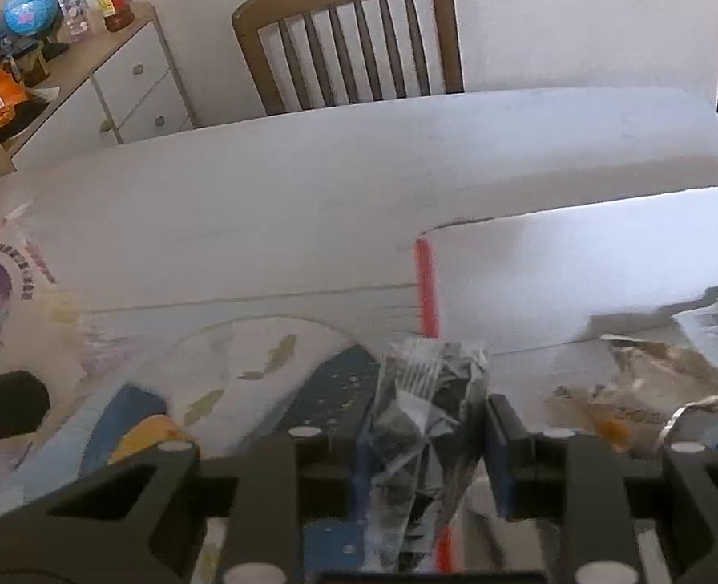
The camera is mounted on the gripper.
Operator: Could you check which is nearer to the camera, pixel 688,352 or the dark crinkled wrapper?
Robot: The dark crinkled wrapper.
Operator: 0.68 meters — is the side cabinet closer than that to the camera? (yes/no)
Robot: No.
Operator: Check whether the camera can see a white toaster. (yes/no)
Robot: No.
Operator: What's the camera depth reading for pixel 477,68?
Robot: 1.248 meters.
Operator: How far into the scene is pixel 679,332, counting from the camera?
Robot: 0.350 meters.
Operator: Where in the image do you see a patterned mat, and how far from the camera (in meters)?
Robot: 255,386, 0.418 meters
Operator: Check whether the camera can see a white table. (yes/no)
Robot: Yes.
